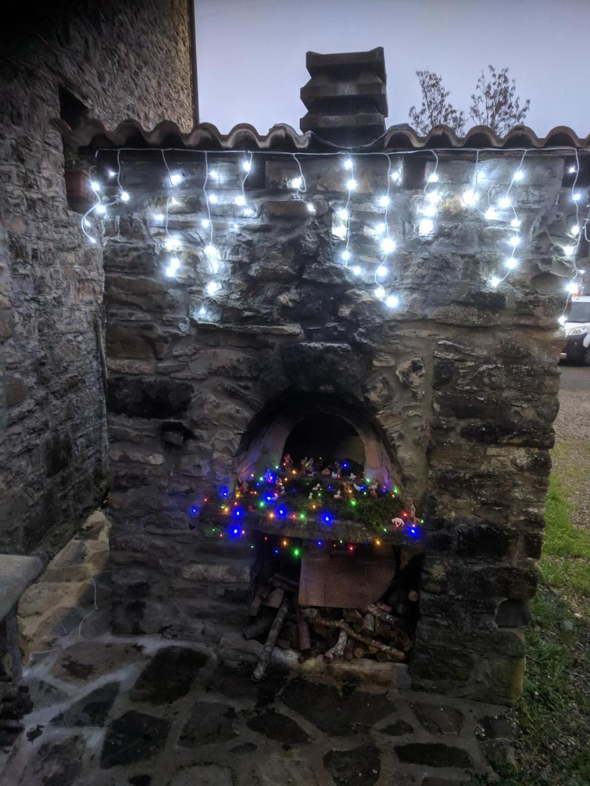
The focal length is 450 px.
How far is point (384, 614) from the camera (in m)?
3.508
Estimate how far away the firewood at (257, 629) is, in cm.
353.5
